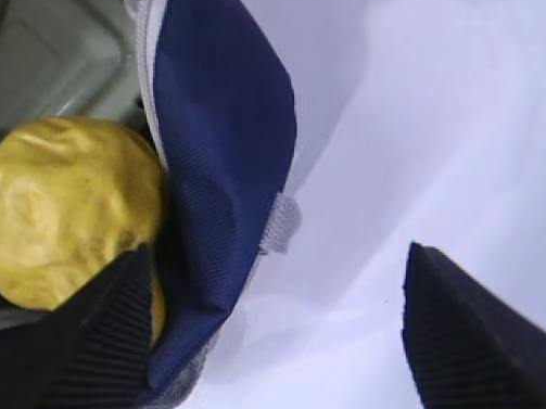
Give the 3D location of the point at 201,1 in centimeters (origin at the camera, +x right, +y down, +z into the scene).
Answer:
(-2.3, -6.6, 16.9)

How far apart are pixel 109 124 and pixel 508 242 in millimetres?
209

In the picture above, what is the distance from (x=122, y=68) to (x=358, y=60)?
0.127 metres

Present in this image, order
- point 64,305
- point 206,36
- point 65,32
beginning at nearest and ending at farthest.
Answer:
point 64,305, point 206,36, point 65,32

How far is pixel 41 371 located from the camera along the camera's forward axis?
2.94 inches

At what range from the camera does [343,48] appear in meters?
0.291

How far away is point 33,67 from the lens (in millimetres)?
240

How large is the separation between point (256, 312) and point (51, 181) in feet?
0.485

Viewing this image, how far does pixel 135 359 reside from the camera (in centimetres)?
11.4

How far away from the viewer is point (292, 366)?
293mm

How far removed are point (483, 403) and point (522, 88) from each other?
24.0cm

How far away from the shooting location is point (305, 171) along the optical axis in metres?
0.293

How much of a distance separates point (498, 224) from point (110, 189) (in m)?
0.201

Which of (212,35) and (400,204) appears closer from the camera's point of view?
(212,35)

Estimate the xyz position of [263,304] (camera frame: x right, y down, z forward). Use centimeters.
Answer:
(-0.5, 5.4, 29.4)

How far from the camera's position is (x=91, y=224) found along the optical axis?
0.182 meters

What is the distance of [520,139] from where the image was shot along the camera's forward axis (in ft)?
0.924

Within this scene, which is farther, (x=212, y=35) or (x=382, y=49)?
(x=382, y=49)

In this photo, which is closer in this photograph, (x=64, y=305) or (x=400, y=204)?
(x=64, y=305)

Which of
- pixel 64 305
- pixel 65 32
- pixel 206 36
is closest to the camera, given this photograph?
pixel 64 305

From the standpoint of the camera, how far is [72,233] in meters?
0.179

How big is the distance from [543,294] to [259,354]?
0.152m

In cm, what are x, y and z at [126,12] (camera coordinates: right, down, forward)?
(-6.7, -8.7, 23.9)
